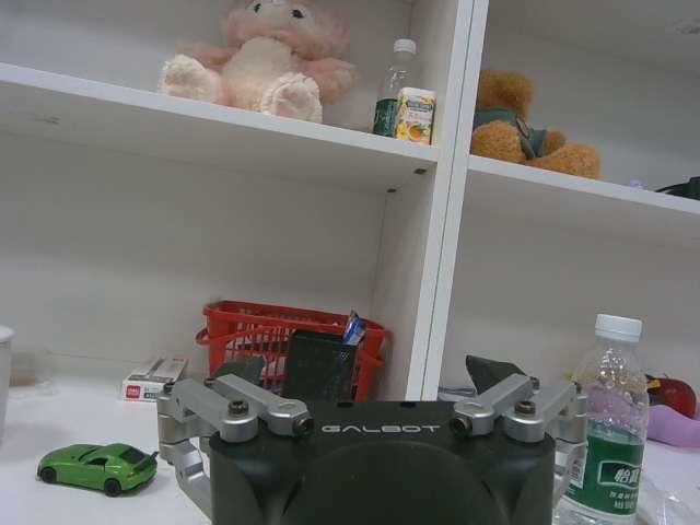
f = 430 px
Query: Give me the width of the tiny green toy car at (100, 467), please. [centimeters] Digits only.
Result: 3.3
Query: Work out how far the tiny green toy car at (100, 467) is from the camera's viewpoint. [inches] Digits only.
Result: 12.1
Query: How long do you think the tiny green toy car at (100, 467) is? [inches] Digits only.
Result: 3.2
